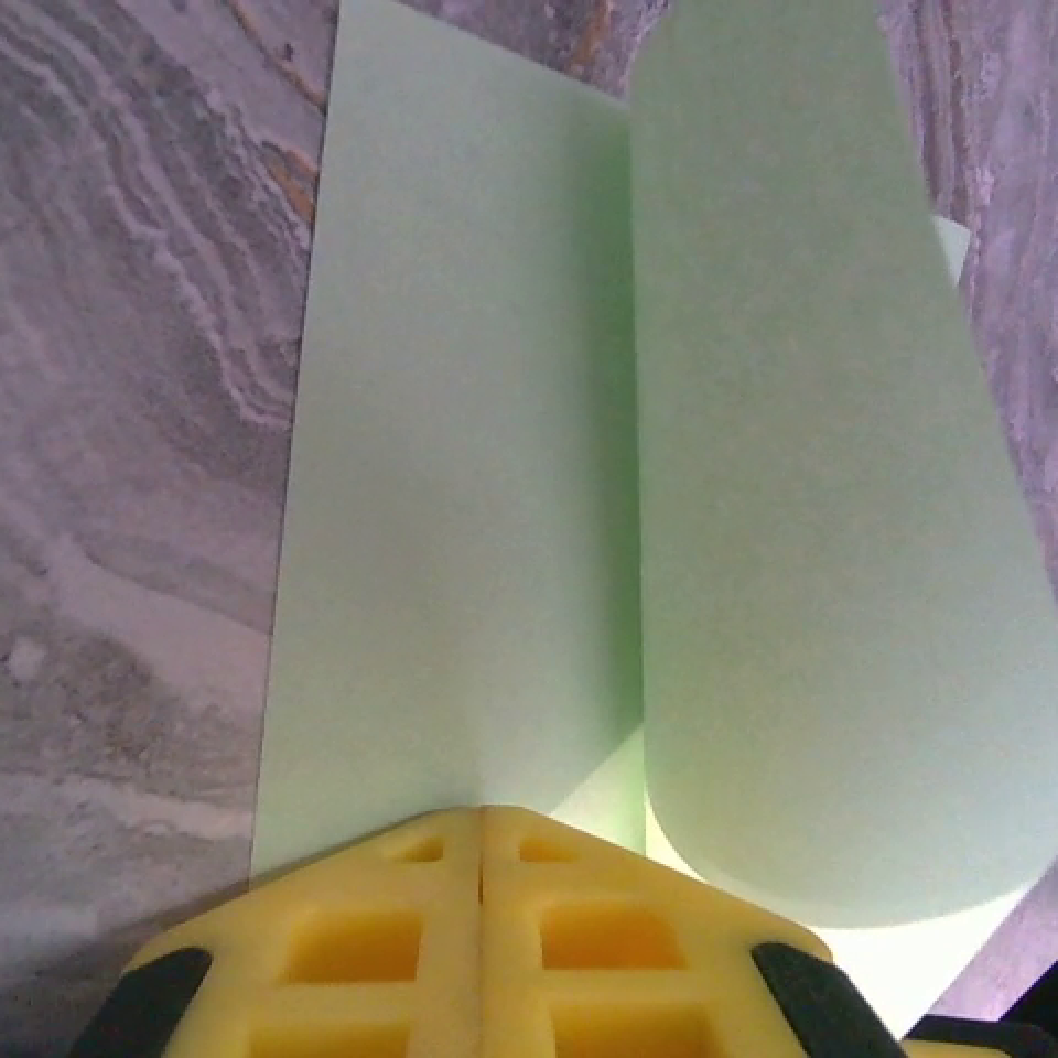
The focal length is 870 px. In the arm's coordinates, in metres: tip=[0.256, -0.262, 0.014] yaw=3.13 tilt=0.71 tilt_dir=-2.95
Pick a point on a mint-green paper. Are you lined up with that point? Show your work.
Mint-green paper: at (461, 605)
Going straight down, the gripper lands at: (465, 849)
Error right in the image ≈ 0.000 m
Error up in the image ≈ 0.030 m
Image right, in the arm's axes = (cos(yaw), sin(yaw)) = (cos(3.13), sin(3.13)) = (-1.000, 0.012)
Image up, in the arm's axes = (-sin(yaw), cos(yaw)) = (-0.012, -1.000)
Move = error right × image right + error up × image up = 0.000 × (-1.000, 0.012) + 0.030 × (-0.012, -1.000) = (0.000, -0.030) m
Target = tip + move = (0.256, -0.262) + (0.000, -0.030) = (0.256, -0.292) m
Distance to move = √(0.000² + (-0.030)²) = 0.030 m
Lined up (within 0.02 m)? 0.030 ≥ 0.02, so no
